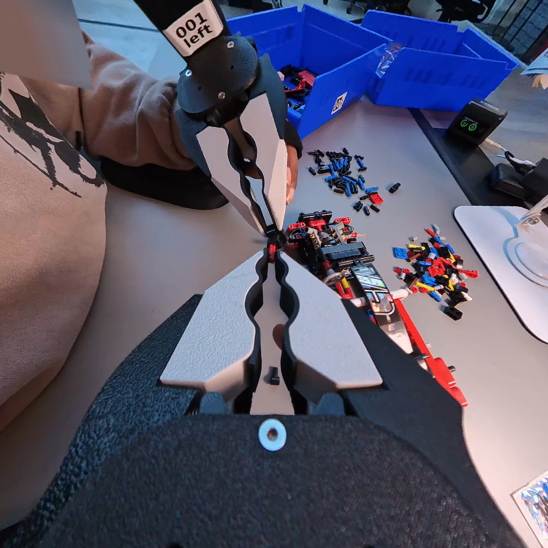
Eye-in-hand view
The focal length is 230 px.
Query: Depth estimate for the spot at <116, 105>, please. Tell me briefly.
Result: The spot at <116, 105> sits about 26.3cm away.
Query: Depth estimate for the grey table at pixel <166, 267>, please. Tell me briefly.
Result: The grey table at pixel <166, 267> sits about 26.4cm away.
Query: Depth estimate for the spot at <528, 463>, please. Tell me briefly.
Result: The spot at <528, 463> sits about 21.3cm away.
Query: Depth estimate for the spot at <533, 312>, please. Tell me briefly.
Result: The spot at <533, 312> sits about 29.4cm away.
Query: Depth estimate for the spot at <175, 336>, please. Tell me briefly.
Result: The spot at <175, 336> sits about 7.7cm away.
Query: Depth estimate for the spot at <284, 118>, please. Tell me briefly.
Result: The spot at <284, 118> sits about 16.8cm away.
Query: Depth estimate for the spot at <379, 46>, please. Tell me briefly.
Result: Estimated at 41.7cm.
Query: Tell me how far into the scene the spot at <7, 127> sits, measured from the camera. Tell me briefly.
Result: Its depth is about 18.6cm.
